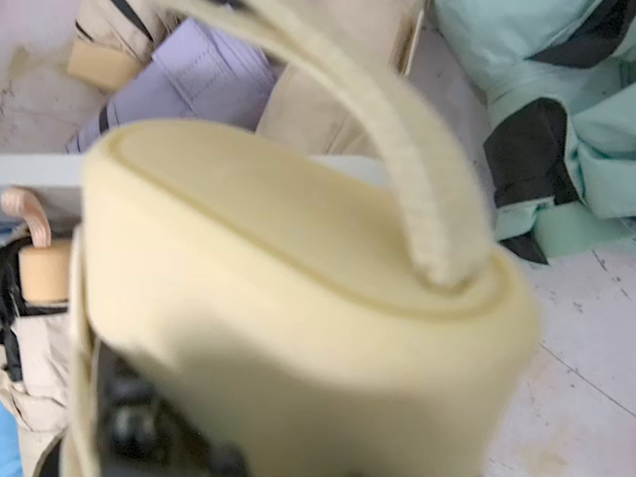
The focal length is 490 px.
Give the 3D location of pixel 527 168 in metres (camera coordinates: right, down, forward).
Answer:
(0.101, -0.032, 0.275)

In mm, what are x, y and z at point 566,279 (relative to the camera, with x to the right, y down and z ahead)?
(135, 23, 308)

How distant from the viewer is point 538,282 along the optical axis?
0.308 meters

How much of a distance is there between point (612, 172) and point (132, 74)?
0.264m

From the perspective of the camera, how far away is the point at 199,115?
0.926ft

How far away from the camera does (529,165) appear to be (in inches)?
10.78

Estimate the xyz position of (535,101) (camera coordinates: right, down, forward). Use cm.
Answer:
(9.9, -6.0, 26.2)

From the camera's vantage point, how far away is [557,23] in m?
0.259

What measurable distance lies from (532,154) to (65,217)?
231mm

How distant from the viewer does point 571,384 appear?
0.994 feet

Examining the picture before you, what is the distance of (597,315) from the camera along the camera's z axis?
30.6 cm

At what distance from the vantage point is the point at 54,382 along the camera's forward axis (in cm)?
21.6

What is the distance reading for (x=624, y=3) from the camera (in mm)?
251

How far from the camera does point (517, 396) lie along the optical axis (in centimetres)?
30.3
